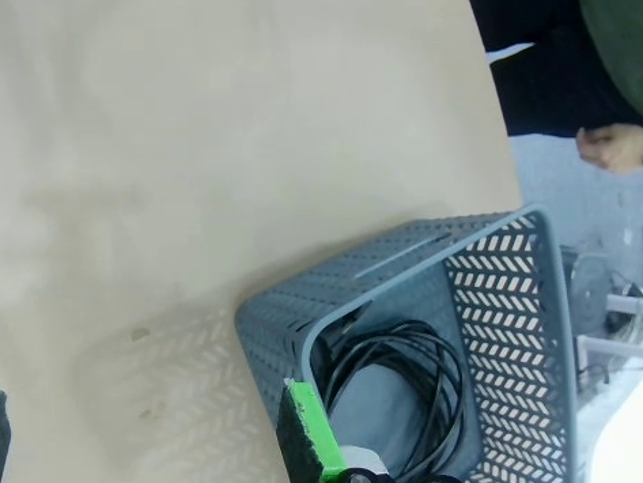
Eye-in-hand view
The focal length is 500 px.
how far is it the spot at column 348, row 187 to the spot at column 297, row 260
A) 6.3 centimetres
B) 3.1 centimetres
A)
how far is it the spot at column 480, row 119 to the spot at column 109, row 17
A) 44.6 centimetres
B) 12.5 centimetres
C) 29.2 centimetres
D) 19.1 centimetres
C)
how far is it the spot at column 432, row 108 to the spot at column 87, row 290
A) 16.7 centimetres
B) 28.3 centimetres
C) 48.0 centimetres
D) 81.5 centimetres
B)
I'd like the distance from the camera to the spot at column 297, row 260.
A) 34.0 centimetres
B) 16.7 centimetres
A)
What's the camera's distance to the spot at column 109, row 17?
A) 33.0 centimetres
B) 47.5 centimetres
A)
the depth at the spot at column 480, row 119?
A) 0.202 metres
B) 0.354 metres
B)
